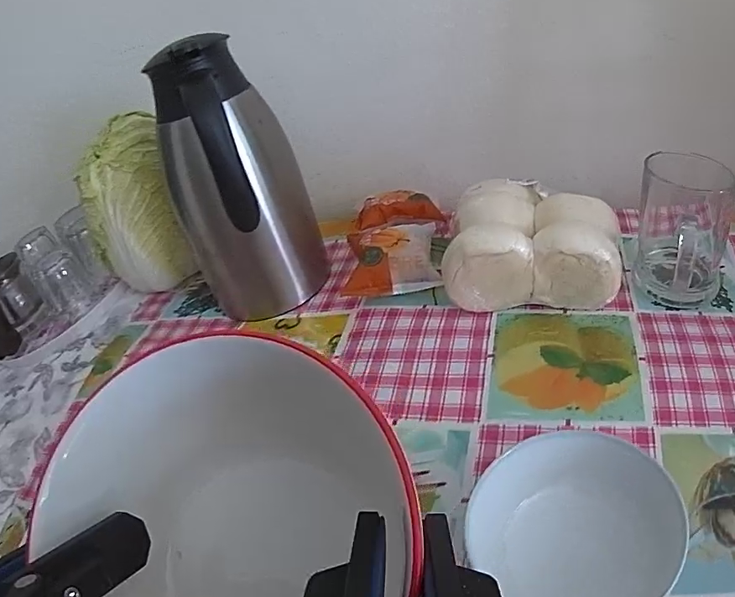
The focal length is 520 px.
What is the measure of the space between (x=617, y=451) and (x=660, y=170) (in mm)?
256

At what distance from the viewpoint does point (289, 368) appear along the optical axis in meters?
0.135

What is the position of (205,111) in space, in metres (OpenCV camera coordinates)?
(-0.118, -0.141, 0.349)

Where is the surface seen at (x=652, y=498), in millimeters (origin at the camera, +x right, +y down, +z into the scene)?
(148, 99, 222)

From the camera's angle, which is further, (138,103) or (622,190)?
(138,103)

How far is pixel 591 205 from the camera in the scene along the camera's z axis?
404mm

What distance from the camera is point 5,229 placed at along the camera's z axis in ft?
2.626

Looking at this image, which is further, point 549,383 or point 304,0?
point 304,0

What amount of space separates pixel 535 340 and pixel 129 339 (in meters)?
0.426

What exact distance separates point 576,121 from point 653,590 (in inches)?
18.71

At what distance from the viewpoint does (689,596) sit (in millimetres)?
206

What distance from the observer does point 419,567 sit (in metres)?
0.093

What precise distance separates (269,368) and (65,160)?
745 mm

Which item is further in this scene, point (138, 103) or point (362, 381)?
point (138, 103)

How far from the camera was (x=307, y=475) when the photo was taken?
15.5 cm

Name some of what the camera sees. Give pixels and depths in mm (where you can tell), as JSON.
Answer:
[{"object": "glass mug", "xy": [683, 228]}, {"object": "steel thermos jug", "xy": [238, 178], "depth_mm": 375}, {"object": "round white bowl", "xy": [578, 530], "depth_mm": 236}]

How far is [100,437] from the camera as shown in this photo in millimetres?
138

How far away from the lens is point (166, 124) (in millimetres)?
409
